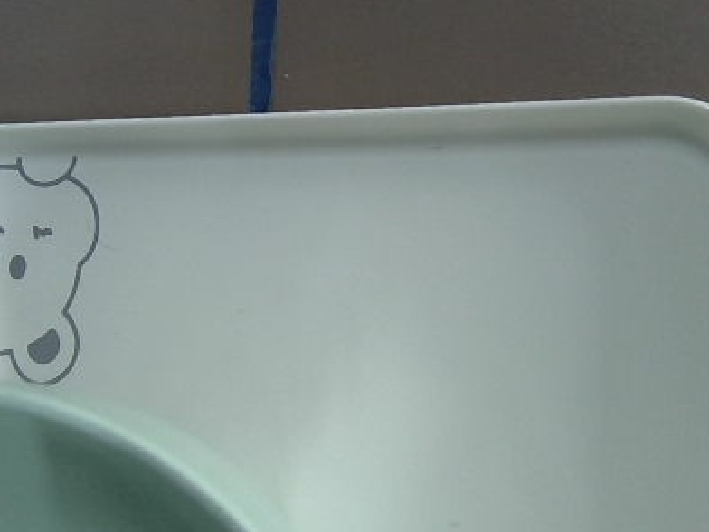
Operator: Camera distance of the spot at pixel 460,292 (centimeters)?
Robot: about 30.1 centimeters
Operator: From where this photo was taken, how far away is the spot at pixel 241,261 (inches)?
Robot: about 12.8 inches
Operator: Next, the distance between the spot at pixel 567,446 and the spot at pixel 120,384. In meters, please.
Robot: about 0.173 meters
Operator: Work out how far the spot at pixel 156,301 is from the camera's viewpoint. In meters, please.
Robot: about 0.334 meters
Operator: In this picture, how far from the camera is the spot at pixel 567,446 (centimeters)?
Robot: about 28.5 centimeters
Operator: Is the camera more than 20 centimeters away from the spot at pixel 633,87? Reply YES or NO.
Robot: YES
